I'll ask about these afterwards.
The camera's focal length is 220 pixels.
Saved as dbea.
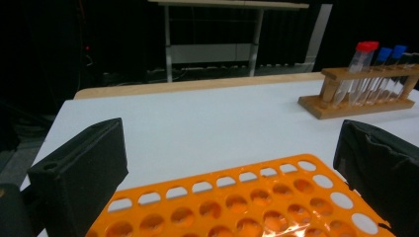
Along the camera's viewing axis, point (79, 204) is sixty-two millimetres out.
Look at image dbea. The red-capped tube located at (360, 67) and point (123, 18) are one thousand six hundred ten millimetres apart.
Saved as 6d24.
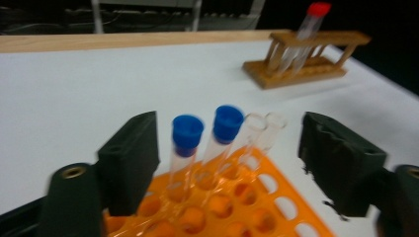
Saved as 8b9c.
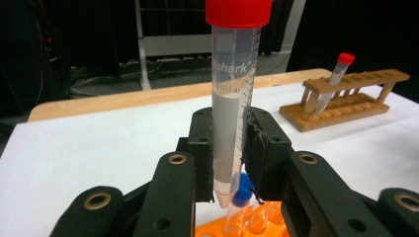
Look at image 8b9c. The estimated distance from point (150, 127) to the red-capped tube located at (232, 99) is three hundred thirteen millimetres.
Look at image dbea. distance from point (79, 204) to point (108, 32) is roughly two thousand twenty-five millimetres
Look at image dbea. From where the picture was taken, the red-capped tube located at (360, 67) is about three hundred sixty-five millimetres away.
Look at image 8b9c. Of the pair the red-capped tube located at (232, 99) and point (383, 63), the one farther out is point (383, 63).
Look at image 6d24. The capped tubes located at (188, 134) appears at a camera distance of one hundred five millimetres.
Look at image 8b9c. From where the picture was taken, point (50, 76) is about one thousand two hundred fifty-six millimetres away.
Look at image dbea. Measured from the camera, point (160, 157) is two hundred eighty-seven millimetres away.
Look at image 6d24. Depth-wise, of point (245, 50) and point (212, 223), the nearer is point (212, 223).
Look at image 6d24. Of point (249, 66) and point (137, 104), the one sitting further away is point (249, 66).
